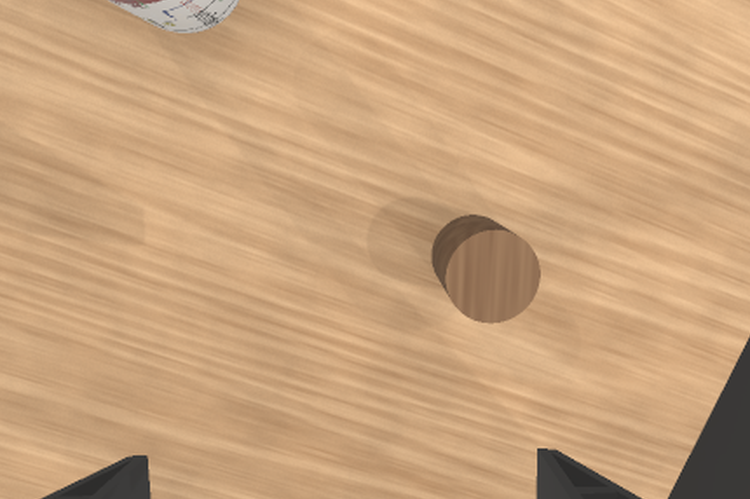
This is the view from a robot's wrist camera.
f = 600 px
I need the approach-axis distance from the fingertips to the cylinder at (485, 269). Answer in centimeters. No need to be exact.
Approximately 12 centimeters.

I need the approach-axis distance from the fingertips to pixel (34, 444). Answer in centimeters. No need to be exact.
Approximately 16 centimeters.

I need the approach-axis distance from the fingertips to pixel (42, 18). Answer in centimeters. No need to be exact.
Approximately 15 centimeters.

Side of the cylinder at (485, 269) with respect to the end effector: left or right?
Right, no doubt.

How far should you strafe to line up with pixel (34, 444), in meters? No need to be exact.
That's 0.16 meters left.

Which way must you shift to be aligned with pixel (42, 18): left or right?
Left, judging by the image.

